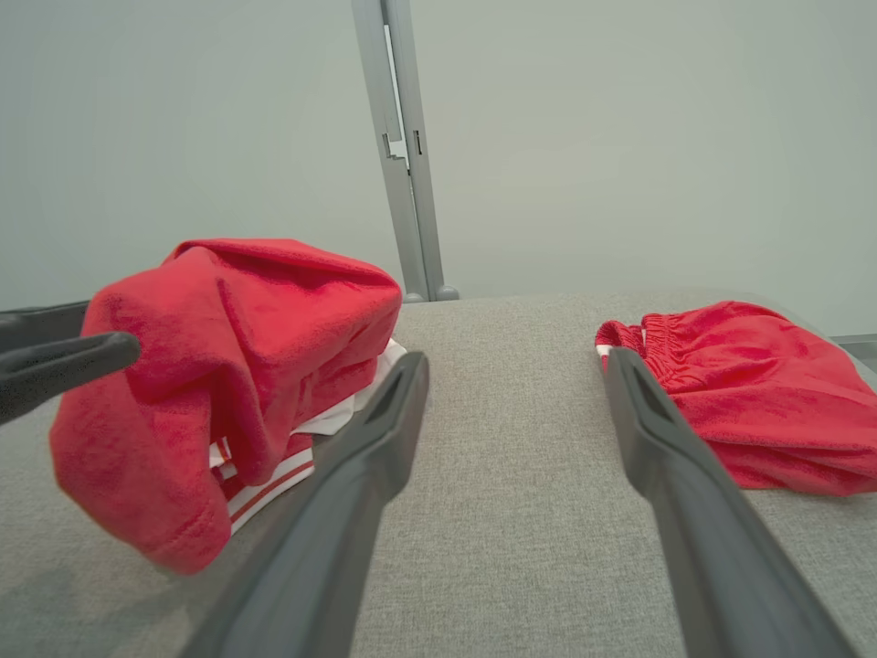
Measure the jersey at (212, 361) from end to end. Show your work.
Physical span ≈ 15.3 cm
Edges: (82, 507), (315, 247)
Apparent span = sqrt((315 - 82)^2 + (507 - 247)^2) = 349 px
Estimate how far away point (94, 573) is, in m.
0.217
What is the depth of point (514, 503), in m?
0.244
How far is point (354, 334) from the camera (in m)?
0.247
